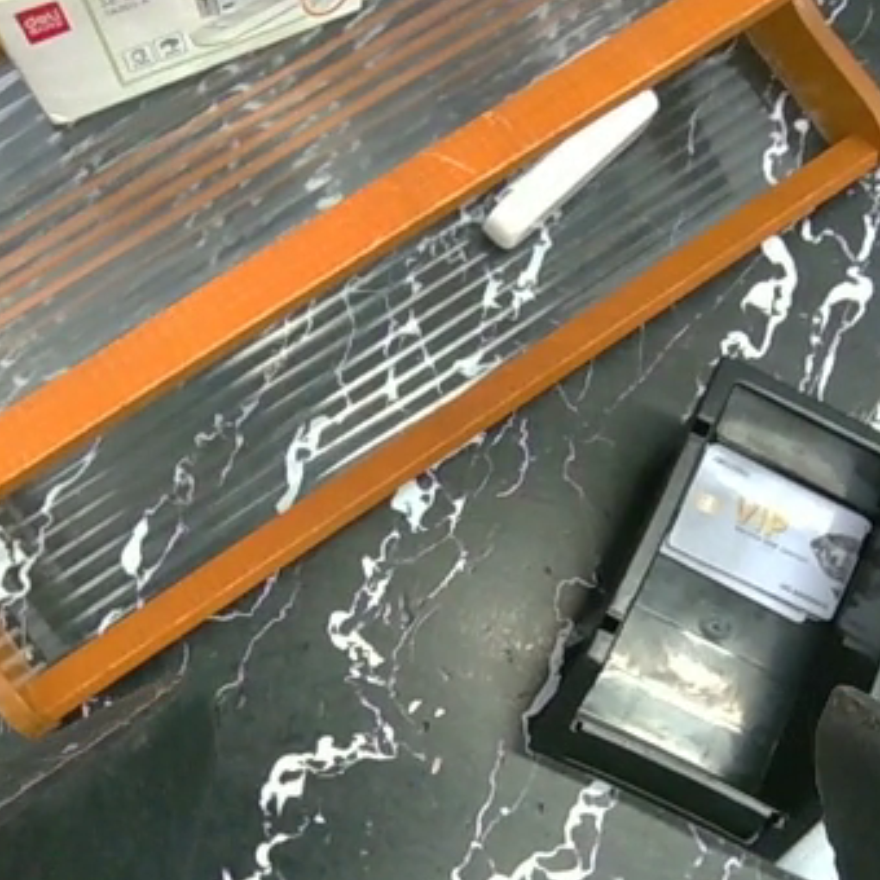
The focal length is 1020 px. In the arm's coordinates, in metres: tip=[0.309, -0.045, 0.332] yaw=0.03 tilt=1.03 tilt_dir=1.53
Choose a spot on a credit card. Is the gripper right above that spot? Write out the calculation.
Credit card: at (754, 529)
Spot straight below the gripper: (444, 724)
Error right in the picture ≈ 0.144 m
Error up in the picture ≈ 0.092 m
Picture right, in the arm's axes = (cos(yaw), sin(yaw)) = (cos(0.03), sin(0.03)) = (1.000, 0.030)
Picture up, in the arm's axes = (-sin(yaw), cos(yaw)) = (-0.030, 1.000)
Move = error right * picture right + error up * picture up = 0.144 * (1.000, 0.030) + 0.092 * (-0.030, 1.000) = (0.141, 0.096) m
Target = tip + move = (0.309, -0.045) + (0.141, 0.096) = (0.450, 0.051) m
Length of the move = sqrt(0.141^2 + 0.096^2) = 0.171 m
Lined up (within 0.02 m)? 0.171 >= 0.02, so no
